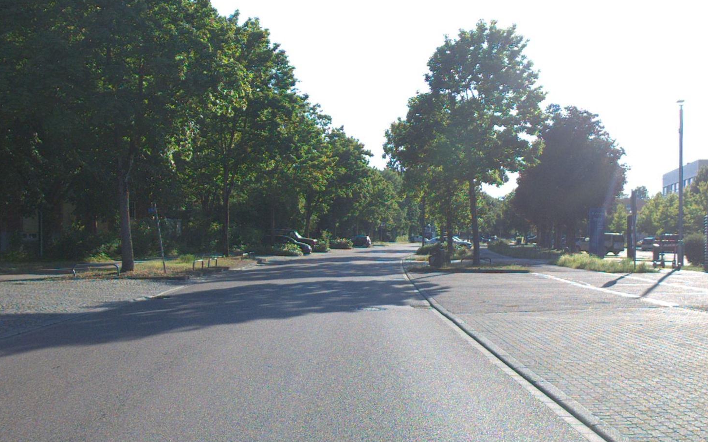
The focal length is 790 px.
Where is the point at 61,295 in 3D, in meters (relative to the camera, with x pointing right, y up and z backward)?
(-7.42, -1.80, -20.00)

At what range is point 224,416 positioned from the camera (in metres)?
6.61

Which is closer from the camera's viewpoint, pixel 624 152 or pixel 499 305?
pixel 499 305

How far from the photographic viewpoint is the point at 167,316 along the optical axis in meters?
15.6

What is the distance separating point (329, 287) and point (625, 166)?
4642 cm

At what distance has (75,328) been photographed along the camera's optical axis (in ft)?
44.7

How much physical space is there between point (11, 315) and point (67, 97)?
11193 mm

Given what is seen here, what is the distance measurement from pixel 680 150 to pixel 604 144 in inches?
843

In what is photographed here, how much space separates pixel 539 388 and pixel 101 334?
7.55 metres

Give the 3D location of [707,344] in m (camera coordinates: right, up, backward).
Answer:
(4.88, -1.63, -10.77)

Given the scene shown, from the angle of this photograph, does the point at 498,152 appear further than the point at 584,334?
Yes

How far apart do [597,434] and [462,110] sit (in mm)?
27628

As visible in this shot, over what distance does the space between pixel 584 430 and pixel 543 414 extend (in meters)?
0.60

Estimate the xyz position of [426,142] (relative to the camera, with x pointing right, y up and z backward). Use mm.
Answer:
(3156, 3254, -34199)

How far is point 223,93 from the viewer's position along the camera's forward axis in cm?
2760

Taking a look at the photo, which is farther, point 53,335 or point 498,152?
point 498,152

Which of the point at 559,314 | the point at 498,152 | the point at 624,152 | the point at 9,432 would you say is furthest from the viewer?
the point at 624,152

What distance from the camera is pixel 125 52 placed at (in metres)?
24.9

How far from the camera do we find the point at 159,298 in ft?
66.9

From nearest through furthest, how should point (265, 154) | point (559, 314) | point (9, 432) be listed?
1. point (9, 432)
2. point (559, 314)
3. point (265, 154)

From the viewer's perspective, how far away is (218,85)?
87.7ft

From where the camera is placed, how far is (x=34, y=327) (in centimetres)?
1364

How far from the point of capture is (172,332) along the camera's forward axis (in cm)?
1268
